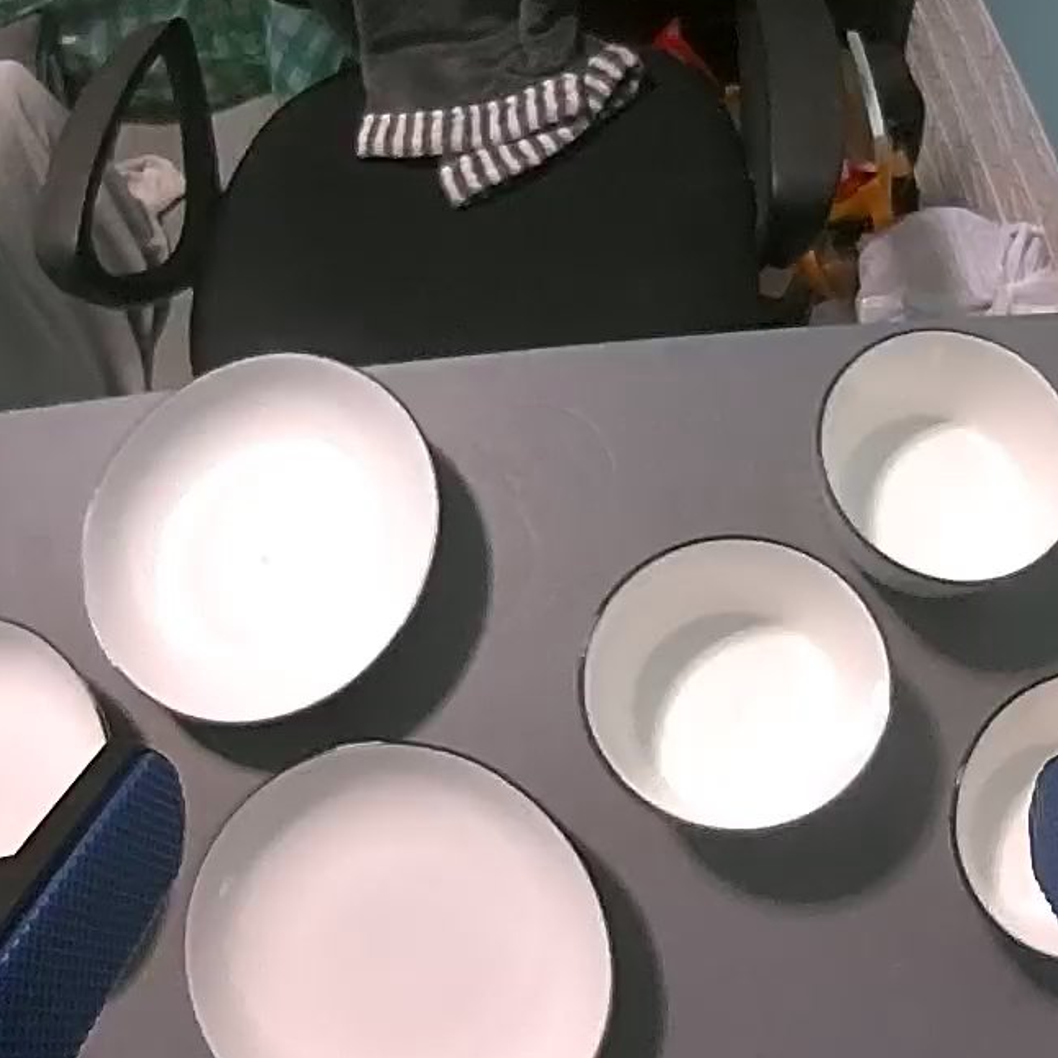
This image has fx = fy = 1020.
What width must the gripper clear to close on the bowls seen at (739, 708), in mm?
Around 115 mm
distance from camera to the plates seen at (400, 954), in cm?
Around 35 cm
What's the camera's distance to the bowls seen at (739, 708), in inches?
Around 15 in
